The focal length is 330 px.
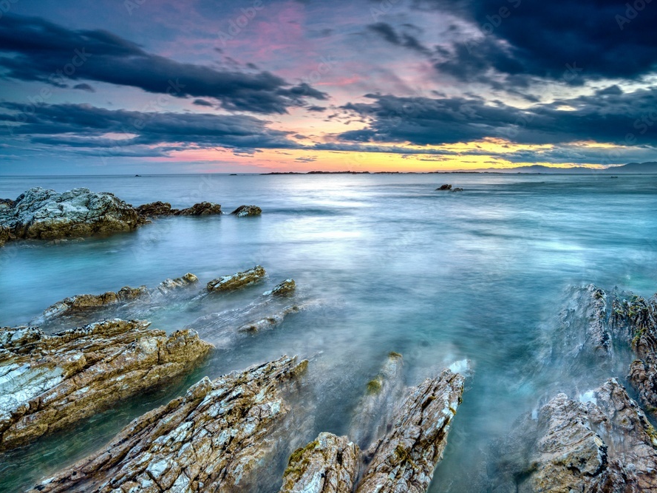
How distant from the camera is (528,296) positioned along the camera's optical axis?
11432mm

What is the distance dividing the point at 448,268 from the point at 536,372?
7.99 metres

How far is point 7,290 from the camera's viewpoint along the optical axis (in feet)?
39.9

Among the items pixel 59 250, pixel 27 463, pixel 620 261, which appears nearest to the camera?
pixel 27 463

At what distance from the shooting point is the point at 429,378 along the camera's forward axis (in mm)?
6511

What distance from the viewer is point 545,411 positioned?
5689 millimetres

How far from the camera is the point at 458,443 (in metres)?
5.49

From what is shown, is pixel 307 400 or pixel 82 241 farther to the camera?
pixel 82 241

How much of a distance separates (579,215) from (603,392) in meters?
33.4

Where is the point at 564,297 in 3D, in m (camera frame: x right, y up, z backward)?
(8.12, -1.75, -11.00)

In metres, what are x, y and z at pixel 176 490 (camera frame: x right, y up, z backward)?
(-1.92, -3.08, -4.17)

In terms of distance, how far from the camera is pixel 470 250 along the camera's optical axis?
60.4 feet

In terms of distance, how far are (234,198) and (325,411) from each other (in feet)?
169

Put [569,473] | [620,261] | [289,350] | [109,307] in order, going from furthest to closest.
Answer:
[620,261] → [109,307] → [289,350] → [569,473]

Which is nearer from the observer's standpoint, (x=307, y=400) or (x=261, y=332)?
(x=307, y=400)

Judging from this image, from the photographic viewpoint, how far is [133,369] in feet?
21.9

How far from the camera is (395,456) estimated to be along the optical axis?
181 inches

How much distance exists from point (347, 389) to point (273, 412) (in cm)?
168

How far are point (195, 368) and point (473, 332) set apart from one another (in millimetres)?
7310

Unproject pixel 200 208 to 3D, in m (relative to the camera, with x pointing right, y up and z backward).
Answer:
(-12.58, 3.72, -32.50)

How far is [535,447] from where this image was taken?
5051 mm

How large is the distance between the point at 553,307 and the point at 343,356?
7459mm

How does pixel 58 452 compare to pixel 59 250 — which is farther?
pixel 59 250
